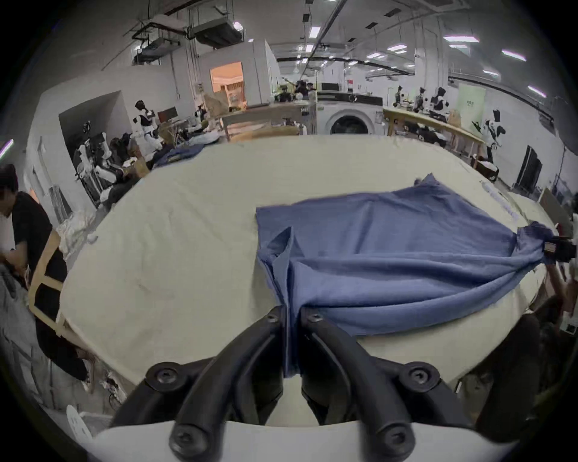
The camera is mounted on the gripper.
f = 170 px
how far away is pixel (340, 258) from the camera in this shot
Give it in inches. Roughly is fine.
9 inches.
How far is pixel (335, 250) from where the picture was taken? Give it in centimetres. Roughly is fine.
24 centimetres.
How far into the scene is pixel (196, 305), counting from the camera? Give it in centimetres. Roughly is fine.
22 centimetres.
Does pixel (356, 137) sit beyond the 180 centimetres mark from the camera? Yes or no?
No.
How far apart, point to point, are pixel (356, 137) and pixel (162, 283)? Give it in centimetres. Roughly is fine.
109 centimetres.
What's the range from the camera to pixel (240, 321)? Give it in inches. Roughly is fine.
8 inches.
